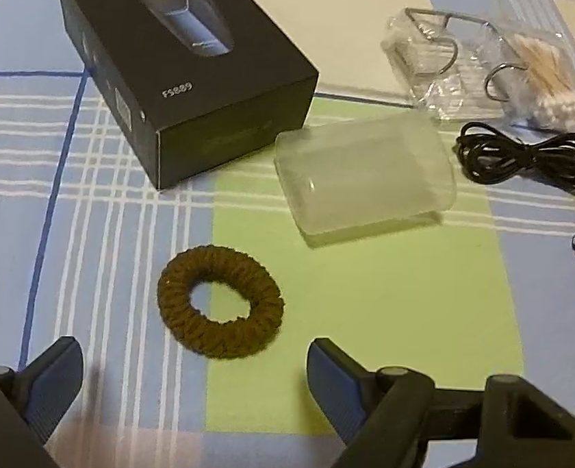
1. Is it the spot at pixel (294, 273) or the spot at pixel (24, 384) that's closer to the camera?
The closer one is the spot at pixel (24, 384).
2. what's the gap in depth from the spot at pixel (547, 377) to the spot at pixel (547, 121)
Give it in meters.
That's about 0.068 metres.
3. Going by depth from the camera, is the spot at pixel (567, 0) the nearer one relative to the black FLYCO box at (184, 58)? Answer yes or no.
No.
